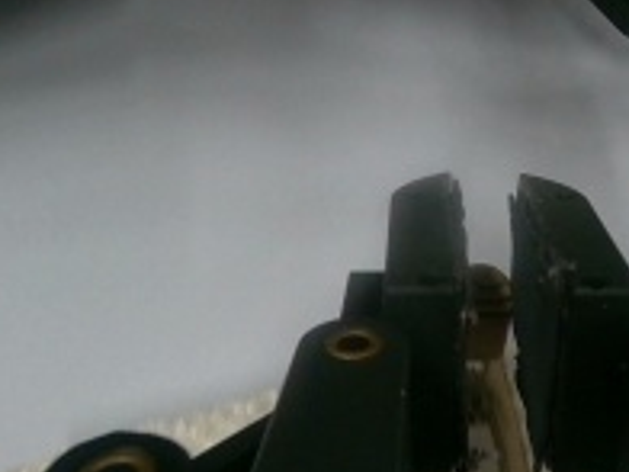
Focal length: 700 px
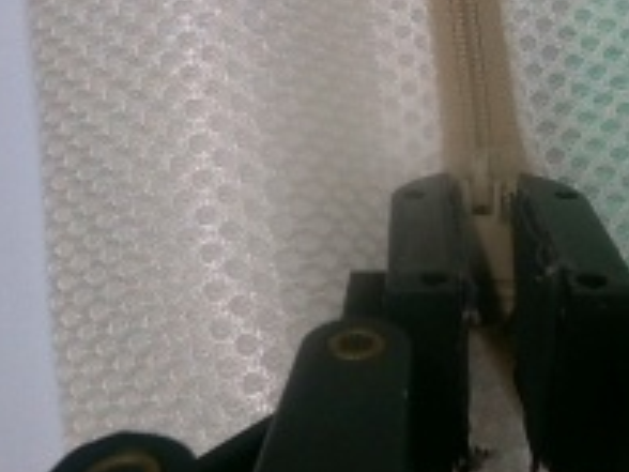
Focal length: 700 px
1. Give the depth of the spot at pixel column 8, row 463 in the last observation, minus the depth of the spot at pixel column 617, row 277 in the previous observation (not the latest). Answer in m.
0.053
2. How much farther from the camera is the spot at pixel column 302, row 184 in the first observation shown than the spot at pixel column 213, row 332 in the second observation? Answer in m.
0.039
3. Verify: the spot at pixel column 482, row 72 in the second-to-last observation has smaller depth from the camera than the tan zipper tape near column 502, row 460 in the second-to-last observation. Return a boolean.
False
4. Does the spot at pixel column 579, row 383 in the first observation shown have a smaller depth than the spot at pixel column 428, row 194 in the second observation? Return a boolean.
True
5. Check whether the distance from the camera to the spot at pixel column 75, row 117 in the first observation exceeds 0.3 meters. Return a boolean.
False
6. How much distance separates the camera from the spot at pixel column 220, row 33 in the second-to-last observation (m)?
0.178
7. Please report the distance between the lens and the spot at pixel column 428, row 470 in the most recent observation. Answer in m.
0.076
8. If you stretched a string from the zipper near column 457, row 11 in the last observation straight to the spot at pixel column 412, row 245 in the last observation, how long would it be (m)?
0.047
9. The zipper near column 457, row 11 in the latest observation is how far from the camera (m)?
0.109
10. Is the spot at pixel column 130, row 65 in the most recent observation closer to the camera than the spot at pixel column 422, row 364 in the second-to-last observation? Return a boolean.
False
